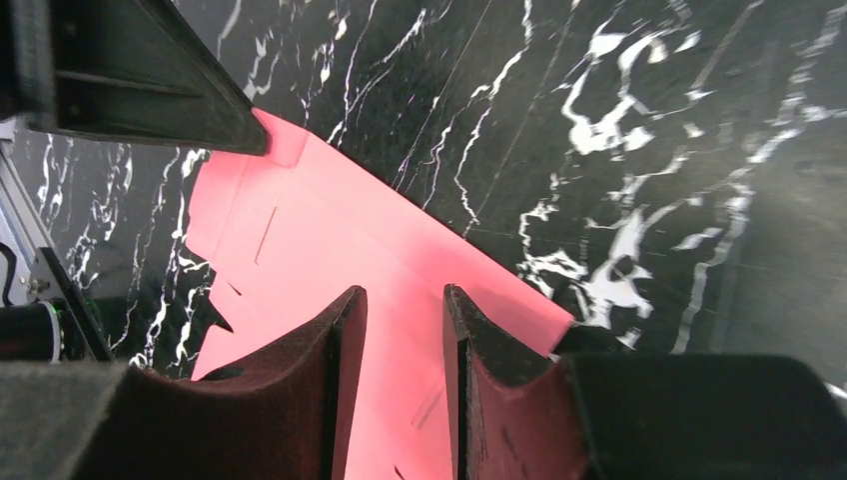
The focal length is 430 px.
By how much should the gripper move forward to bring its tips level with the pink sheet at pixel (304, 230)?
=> The pink sheet at pixel (304, 230) is 6.4 centimetres ahead.
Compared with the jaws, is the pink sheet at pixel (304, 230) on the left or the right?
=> Left!
